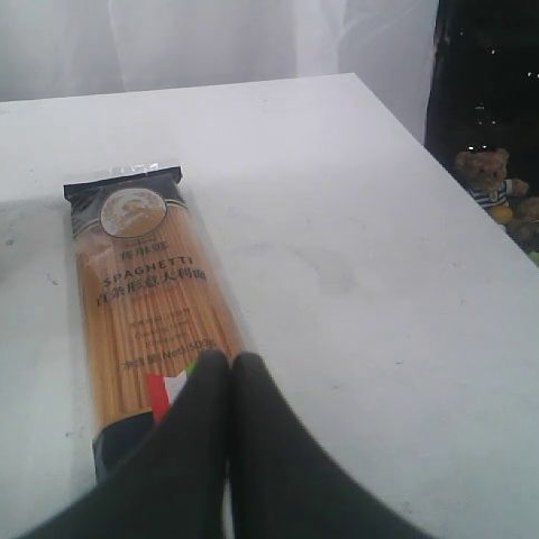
The spaghetti packet at pixel (148,304) has a depth from the camera of 33 centimeters.
The left/right displacement of the spaghetti packet at pixel (148,304) relative to the tool tip is 5 centimeters left.
